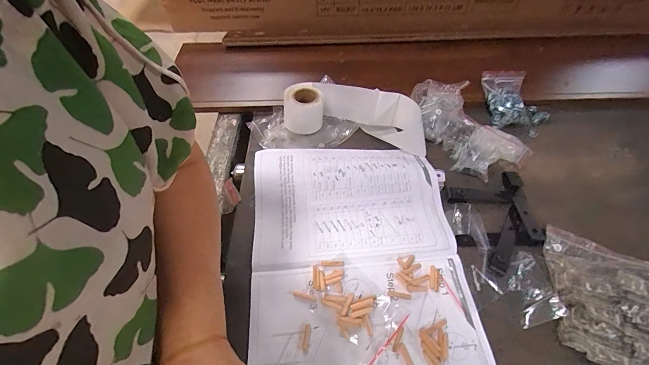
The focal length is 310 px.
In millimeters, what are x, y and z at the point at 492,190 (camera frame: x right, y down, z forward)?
(270, 13, 503)

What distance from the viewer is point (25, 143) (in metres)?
0.16

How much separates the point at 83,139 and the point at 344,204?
0.35 m

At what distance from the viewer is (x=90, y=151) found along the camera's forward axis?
187 millimetres

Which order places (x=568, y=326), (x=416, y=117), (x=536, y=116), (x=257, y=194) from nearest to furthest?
(x=568, y=326)
(x=257, y=194)
(x=416, y=117)
(x=536, y=116)

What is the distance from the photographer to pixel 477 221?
469 millimetres

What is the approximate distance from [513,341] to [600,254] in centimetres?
18.6

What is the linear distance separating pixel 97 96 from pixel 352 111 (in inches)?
17.86

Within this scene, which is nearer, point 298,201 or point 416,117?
point 298,201

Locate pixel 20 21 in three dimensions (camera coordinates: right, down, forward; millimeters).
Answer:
(-153, -81, 157)

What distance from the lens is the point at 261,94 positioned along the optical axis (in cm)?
63.6

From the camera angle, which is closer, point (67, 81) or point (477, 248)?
point (67, 81)

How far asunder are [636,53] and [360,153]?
2.712 feet

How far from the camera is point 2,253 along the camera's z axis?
13.3 cm

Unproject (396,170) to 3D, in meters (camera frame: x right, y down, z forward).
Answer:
(0.115, -0.019, 0.500)

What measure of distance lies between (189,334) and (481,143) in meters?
0.51

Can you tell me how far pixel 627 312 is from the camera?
0.36 m

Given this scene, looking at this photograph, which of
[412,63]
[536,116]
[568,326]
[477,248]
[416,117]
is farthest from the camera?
[412,63]

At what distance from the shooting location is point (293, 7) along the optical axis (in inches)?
31.41

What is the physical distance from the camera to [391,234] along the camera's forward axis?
0.45 m

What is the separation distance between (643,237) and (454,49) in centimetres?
52.3

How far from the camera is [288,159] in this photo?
0.51 m

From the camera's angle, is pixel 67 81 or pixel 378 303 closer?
pixel 67 81
